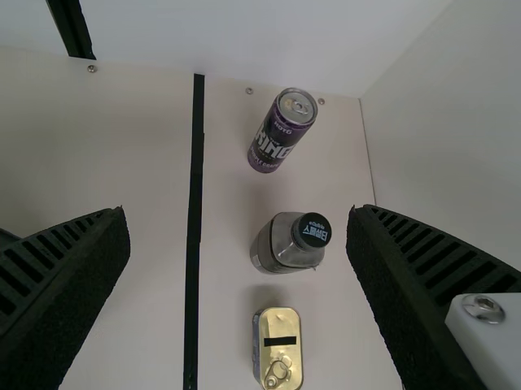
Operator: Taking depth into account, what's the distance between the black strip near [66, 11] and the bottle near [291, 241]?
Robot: ~431 mm
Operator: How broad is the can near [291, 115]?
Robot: ~54 mm
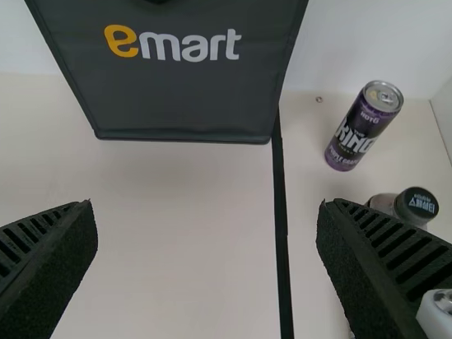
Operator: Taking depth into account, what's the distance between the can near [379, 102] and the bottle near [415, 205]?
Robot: ~154 mm
